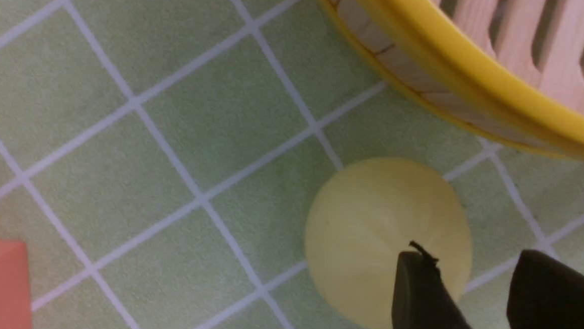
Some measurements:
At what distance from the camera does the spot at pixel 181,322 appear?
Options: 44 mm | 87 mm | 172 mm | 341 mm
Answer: 172 mm
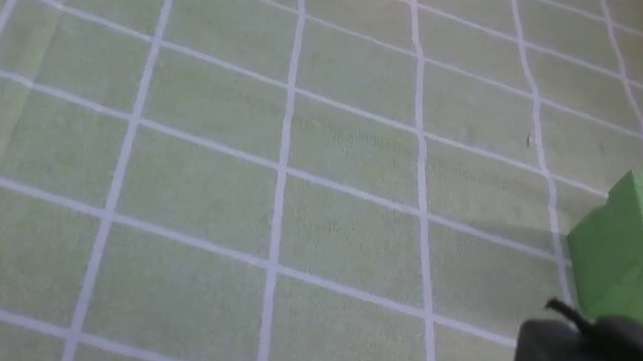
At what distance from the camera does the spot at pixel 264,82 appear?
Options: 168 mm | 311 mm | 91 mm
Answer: 311 mm
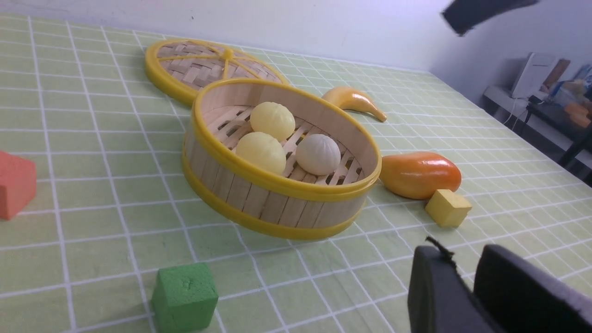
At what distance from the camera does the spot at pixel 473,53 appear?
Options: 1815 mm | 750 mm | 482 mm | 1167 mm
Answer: 1167 mm
